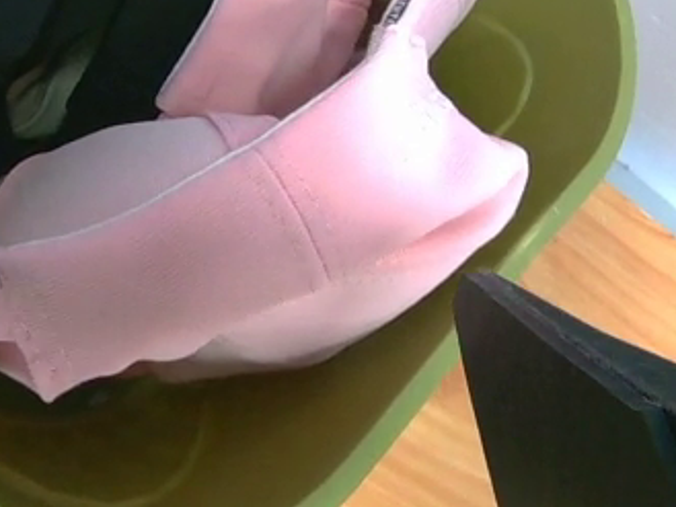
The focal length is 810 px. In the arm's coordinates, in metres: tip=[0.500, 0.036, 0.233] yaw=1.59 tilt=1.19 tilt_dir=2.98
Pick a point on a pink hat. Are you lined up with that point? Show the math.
Pink hat: at (192, 247)
Where the gripper would land if it went straight down: (209, 284)
Error right in the image ≈ -0.005 m
Error up in the image ≈ 0.007 m
Image right, in the arm's axes = (cos(yaw), sin(yaw)) = (cos(1.59), sin(1.59)) = (-0.019, 1.000)
Image up, in the arm's axes = (-sin(yaw), cos(yaw)) = (-1.000, -0.019)
Move = error right · image right + error up · image up = -0.005 · (-0.019, 1.000) + 0.007 · (-1.000, -0.019) = (-0.007, -0.005) m
Target = tip + move = (0.500, 0.036) + (-0.007, -0.005) = (0.493, 0.031) m
Distance to move = √((-0.007)² + (-0.005)²) = 0.009 m
Lined up (within 0.02 m)? 0.009 < 0.02, so yes
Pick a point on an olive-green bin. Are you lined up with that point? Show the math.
Olive-green bin: at (155, 487)
Where the gripper would land if it went straight down: (209, 284)
Error right in the image ≈ 0.025 m (as if seen from straight overhead; perspective puts the point's pixel left of the landing spot)
Error up in the image ≈ -0.045 m
Image right, in the arm's axes = (cos(yaw), sin(yaw)) = (cos(1.59), sin(1.59)) = (-0.019, 1.000)
Image up, in the arm's axes = (-sin(yaw), cos(yaw)) = (-1.000, -0.019)
Move = error right · image right + error up · image up = 0.025 · (-0.019, 1.000) + (-0.045) · (-1.000, -0.019) = (0.045, 0.026) m
Target = tip + move = (0.500, 0.036) + (0.045, 0.026) = (0.545, 0.062) m
Distance to move = √(0.045² + 0.026²) = 0.052 m
Lined up (within 0.02 m)? 0.052 ≥ 0.02, so no
